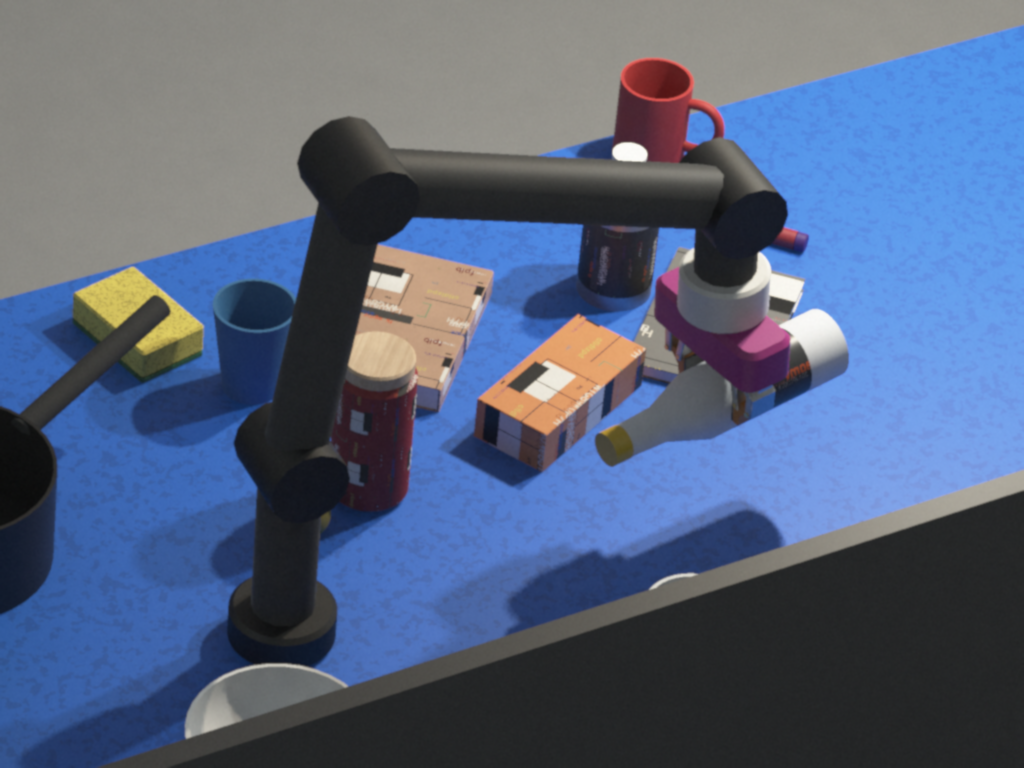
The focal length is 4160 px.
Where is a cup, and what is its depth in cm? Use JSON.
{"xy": [251, 337], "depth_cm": 351.1}
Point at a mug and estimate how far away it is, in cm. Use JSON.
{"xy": [659, 109], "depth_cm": 381.9}
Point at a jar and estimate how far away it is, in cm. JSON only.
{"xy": [377, 421], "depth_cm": 340.7}
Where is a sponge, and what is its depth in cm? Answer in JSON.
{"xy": [123, 300], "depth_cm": 361.2}
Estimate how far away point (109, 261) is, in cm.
470.9
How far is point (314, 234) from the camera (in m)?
3.100
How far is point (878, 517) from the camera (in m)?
3.143
